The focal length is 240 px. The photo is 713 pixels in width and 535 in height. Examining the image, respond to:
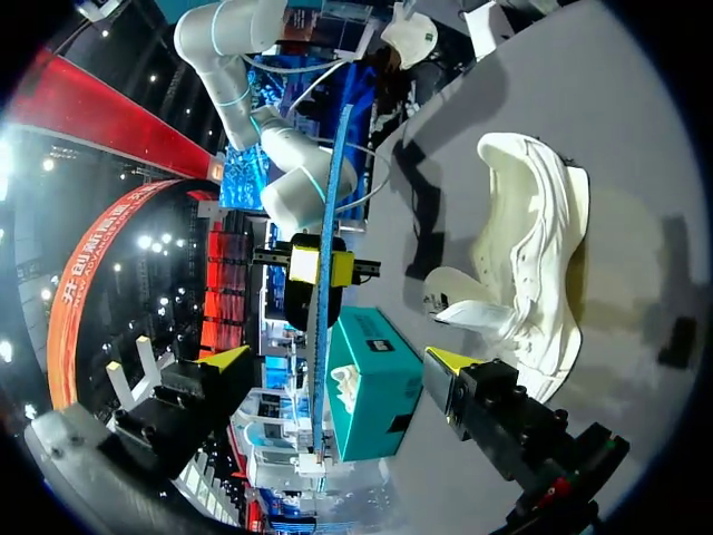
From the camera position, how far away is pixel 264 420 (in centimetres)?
441.5

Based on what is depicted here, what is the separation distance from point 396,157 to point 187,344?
25.329ft

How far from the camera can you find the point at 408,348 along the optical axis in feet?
1.644

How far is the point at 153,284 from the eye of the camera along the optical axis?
438.6cm

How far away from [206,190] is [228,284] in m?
2.830

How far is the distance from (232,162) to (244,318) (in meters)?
5.418

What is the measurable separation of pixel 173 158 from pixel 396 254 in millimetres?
5737

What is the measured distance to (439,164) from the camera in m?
0.445

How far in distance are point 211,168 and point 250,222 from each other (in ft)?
6.759

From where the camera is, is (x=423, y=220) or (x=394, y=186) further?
(x=394, y=186)

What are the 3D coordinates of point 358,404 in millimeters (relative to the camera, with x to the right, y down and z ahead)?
(19, 263, 398)

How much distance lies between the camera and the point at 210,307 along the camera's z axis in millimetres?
6130

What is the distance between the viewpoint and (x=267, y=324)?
6.352 meters

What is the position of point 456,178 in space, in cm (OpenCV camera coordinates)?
(20.1, -16.3, 38.6)

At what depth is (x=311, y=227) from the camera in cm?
40.6

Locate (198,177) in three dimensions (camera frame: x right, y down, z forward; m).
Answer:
(-4.069, -2.416, 5.168)

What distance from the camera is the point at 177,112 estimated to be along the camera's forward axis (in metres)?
3.727

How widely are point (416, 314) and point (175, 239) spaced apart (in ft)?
22.187

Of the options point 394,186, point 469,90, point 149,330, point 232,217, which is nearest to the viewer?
point 469,90

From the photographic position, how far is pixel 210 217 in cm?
600.8

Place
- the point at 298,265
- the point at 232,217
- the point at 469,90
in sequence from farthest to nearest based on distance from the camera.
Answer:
the point at 232,217, the point at 469,90, the point at 298,265

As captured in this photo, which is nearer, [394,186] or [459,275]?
[459,275]

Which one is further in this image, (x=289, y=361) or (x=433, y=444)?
(x=289, y=361)
